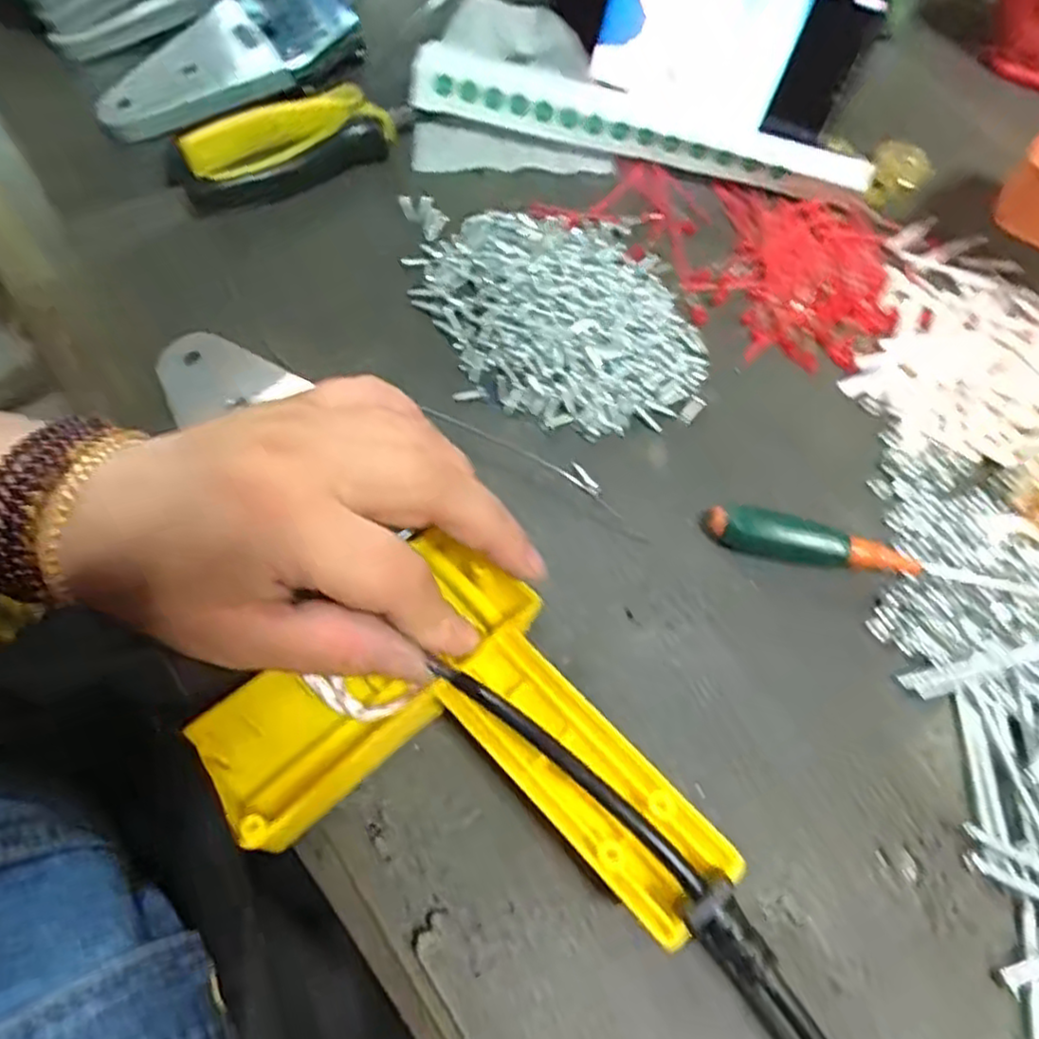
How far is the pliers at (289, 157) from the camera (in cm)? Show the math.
Edges: (170, 184), (404, 107)
True size across the line of sight ≈ 11.8 cm
Size in the image = √((404 − 170)² + (184 − 107)²) = 246 px
Focal length ≈ 720 px
Depth = focal length × true size / size in the image = 720 × 11.8 / 246 = 34.5 cm
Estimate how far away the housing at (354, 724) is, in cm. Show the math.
Edges: (427, 530), (717, 877)
True size across the line of sight ≈ 13.6 cm
Size in the image = √((717 − 427)² + (877 − 530)²) = 452 px
Depth = focal length × true size / size in the image = 720 × 13.6 / 452 = 21.7 cm
